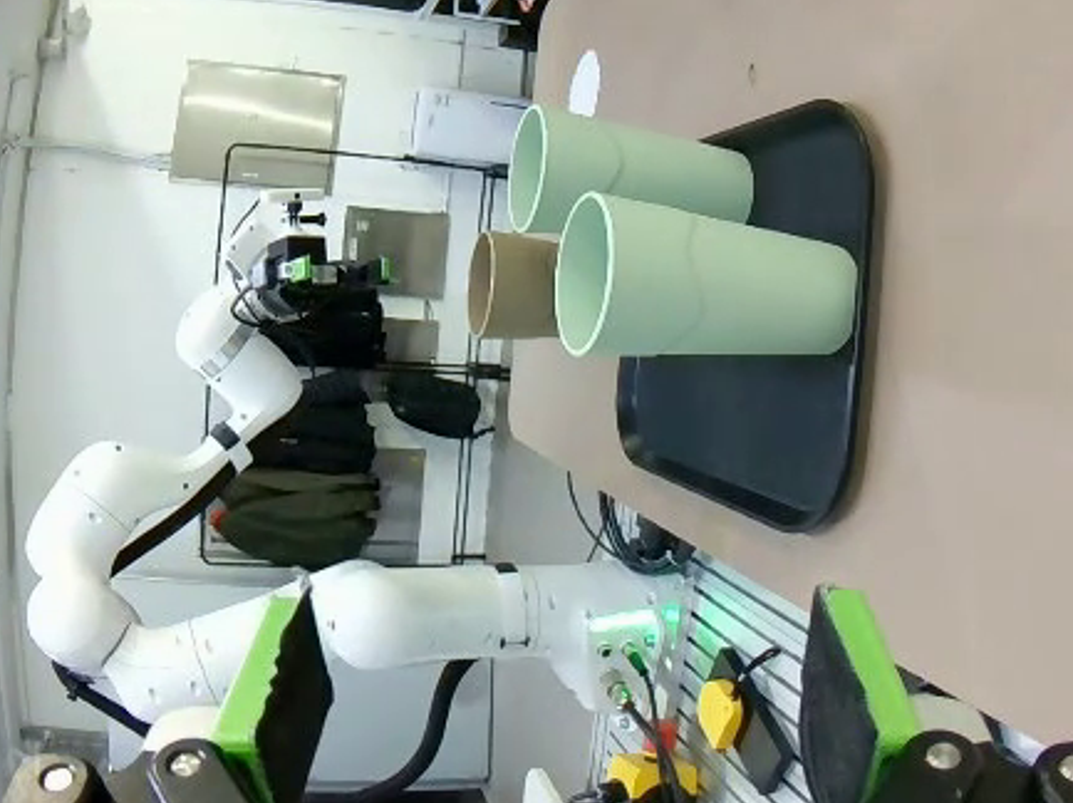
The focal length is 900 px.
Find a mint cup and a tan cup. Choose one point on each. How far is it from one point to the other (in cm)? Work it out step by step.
Mint cup: at (655, 281), depth: about 44.2 cm
Tan cup: at (514, 268), depth: about 66.1 cm
Difference across the image: about 8.2 cm
Depth difference = 66.1 - 44.2 = 21.9 cm
Distance = sqrt(difference across the image^2 + depth difference^2) = sqrt(8.2^2 + 21.9^2) = 23.4 cm
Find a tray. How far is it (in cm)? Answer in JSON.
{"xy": [754, 432], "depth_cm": 60.0}
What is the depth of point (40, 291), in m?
3.799
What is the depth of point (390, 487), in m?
4.314
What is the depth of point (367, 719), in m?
4.356
